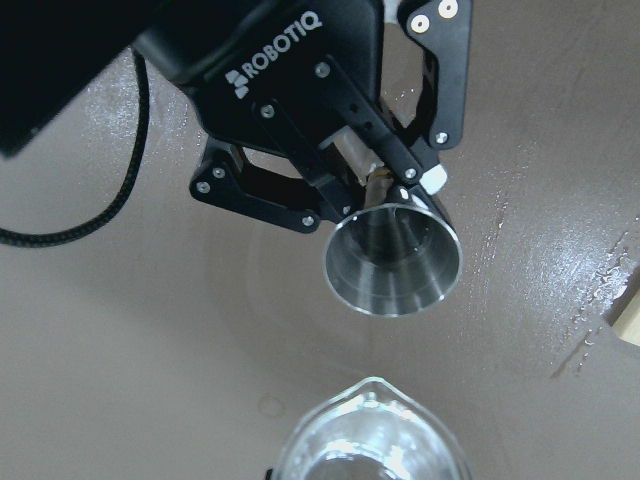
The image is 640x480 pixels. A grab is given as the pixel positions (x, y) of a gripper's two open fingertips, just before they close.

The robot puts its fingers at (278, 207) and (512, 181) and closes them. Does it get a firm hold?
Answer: Yes

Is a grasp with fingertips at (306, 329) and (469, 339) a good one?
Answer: No

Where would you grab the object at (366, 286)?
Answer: [[307, 228], [487, 245]]

